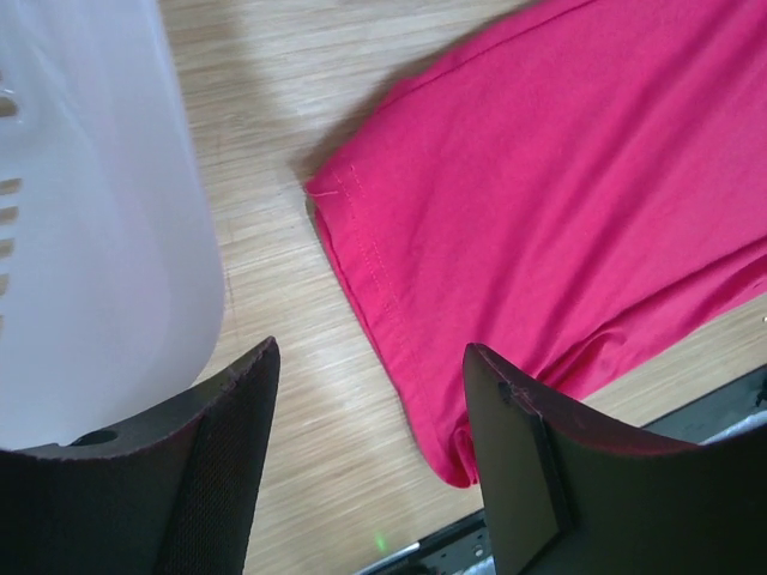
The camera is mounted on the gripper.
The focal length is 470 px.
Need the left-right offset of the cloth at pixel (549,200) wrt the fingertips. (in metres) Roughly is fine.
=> Something like 0.10 metres right.
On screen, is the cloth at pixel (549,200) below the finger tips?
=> No.
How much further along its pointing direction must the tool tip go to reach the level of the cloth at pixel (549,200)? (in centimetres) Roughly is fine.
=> Something like 12 centimetres.
